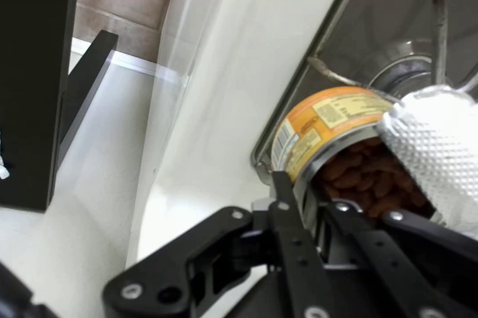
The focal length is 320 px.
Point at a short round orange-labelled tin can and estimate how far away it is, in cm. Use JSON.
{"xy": [342, 109], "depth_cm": 16.1}
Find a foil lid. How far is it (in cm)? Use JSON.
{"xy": [441, 131], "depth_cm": 13.3}
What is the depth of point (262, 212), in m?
0.132
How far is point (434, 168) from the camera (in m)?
0.135
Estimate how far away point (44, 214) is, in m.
0.506
